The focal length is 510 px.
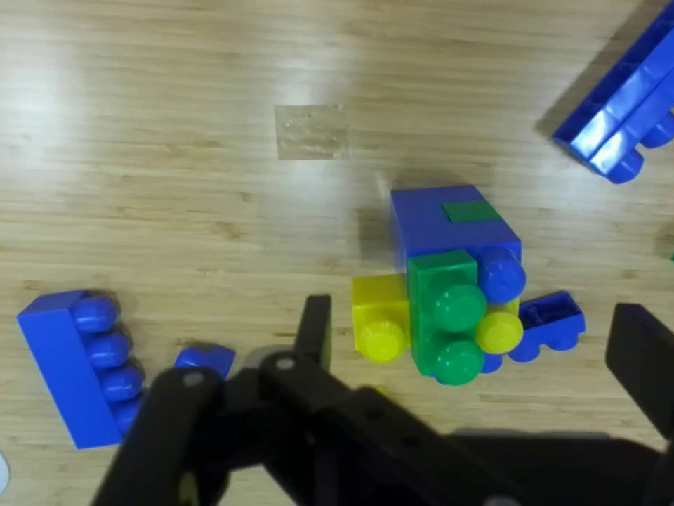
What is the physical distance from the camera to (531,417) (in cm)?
45.0

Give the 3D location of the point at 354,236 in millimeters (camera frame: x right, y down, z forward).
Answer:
(13, -12, 385)

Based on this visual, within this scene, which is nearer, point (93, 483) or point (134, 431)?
point (134, 431)

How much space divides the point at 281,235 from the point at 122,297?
135 mm

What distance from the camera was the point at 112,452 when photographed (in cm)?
47.6

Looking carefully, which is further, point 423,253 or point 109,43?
point 109,43

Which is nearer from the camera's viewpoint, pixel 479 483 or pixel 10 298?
pixel 479 483

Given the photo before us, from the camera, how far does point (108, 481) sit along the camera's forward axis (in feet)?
0.273

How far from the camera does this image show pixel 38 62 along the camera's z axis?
347 mm

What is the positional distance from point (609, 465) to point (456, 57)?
0.989 feet

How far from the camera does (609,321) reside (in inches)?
15.95

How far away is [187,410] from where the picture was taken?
0.325 ft

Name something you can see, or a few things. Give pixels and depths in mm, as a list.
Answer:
- green block (442, 313): 226 mm

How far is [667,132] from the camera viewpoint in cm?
31.8

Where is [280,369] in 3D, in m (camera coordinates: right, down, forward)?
(-0.012, 0.025, 0.114)

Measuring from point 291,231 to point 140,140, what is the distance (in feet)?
0.388

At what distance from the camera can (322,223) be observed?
38.2 centimetres

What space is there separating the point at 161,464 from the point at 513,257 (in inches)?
8.21
